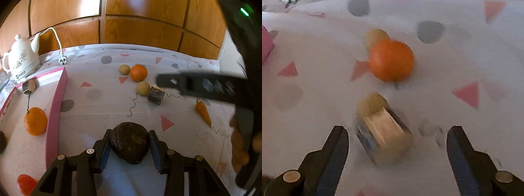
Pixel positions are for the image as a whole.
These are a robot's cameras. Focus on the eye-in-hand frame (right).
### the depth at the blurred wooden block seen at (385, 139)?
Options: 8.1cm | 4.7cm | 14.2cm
14.2cm

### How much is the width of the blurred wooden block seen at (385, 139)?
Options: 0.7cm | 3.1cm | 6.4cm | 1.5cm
3.1cm

